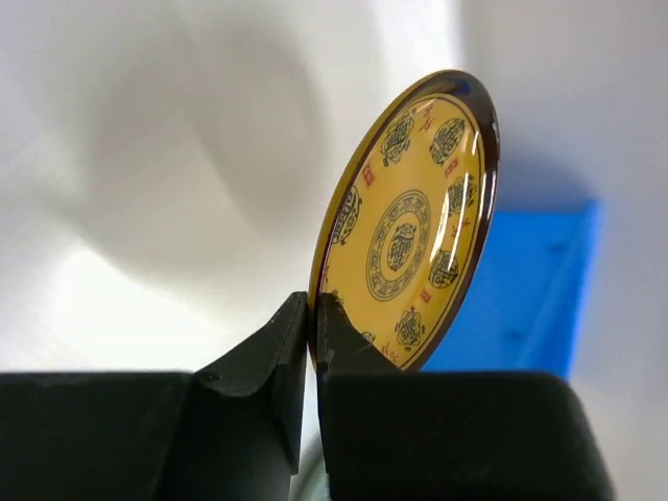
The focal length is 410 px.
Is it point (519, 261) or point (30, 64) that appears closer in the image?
point (30, 64)

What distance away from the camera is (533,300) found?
1.143 feet

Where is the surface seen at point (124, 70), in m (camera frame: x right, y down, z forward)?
(-0.096, -0.084, 0.182)

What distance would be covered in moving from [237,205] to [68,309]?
0.340 ft

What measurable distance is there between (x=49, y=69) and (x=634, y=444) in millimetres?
875

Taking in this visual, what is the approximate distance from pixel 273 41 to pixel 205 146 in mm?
80

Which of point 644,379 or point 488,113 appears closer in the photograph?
point 488,113

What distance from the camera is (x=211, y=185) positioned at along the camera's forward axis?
0.23 metres

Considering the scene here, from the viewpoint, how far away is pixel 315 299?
131 millimetres

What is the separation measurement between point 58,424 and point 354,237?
132 millimetres

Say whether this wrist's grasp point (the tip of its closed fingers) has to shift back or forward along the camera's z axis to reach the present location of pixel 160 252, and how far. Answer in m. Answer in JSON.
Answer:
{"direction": "forward", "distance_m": 0.064}

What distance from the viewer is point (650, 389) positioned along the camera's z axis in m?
0.56

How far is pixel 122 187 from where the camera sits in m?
0.19

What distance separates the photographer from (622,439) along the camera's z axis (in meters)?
0.67

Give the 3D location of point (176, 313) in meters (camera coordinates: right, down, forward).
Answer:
(-0.090, 0.032, 0.229)

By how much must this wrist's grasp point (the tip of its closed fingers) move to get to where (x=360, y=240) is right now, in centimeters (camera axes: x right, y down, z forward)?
(1.5, -2.3, 1.3)

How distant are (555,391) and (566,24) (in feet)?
1.30

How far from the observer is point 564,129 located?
1.272ft

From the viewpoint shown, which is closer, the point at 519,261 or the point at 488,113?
the point at 488,113

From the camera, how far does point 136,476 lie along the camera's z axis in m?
0.03

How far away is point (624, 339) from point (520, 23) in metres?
0.42

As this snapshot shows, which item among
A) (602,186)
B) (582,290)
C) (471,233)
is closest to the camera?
(471,233)

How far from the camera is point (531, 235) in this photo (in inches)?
16.11

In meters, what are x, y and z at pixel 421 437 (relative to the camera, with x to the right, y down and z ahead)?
(0.006, 0.014, 0.031)

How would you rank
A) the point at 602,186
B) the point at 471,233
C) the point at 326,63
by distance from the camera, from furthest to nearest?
the point at 602,186 > the point at 326,63 > the point at 471,233

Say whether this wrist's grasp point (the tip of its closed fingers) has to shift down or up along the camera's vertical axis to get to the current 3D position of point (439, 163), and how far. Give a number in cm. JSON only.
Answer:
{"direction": "up", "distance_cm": 6.0}

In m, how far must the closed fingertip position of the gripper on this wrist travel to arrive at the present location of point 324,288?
0.005
